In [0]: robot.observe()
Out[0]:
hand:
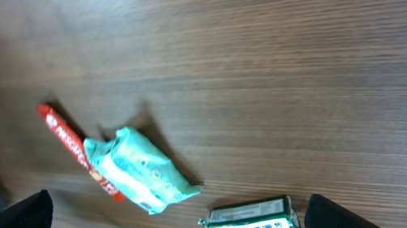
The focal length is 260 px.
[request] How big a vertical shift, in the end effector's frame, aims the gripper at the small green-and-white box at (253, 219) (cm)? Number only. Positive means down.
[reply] 14.5
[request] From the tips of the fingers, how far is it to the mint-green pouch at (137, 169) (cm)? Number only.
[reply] 18.1
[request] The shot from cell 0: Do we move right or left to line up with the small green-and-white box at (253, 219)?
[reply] right
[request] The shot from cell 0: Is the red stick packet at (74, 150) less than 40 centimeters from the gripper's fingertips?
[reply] Yep.
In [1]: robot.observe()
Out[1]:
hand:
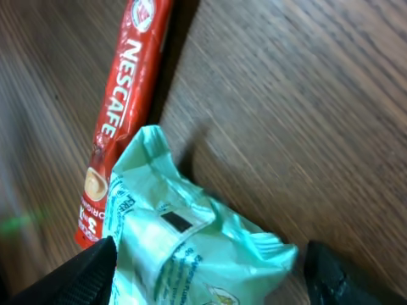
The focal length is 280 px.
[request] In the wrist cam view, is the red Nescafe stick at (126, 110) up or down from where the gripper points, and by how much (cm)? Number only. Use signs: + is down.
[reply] -3.6
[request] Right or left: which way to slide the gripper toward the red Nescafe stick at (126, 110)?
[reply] left
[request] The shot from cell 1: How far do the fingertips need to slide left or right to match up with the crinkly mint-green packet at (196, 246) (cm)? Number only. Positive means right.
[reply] -0.4
